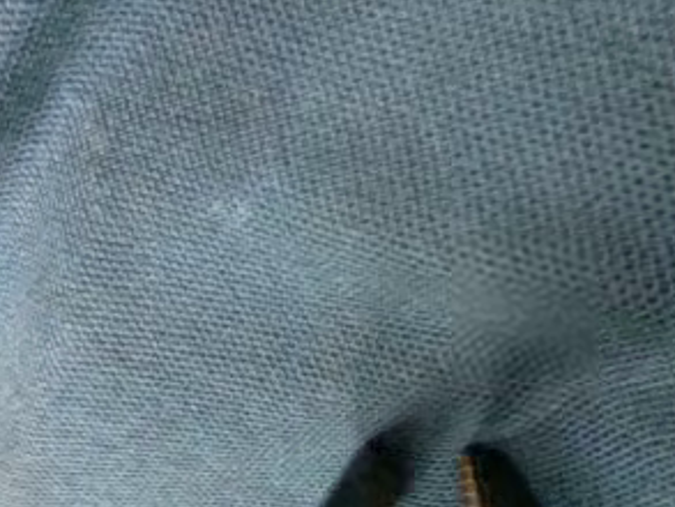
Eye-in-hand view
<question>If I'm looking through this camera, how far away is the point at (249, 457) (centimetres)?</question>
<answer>10.6 centimetres</answer>
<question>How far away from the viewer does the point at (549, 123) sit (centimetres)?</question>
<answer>6.9 centimetres</answer>
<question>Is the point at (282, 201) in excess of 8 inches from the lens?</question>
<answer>no</answer>
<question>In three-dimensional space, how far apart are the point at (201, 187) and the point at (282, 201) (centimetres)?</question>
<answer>1.0 centimetres</answer>
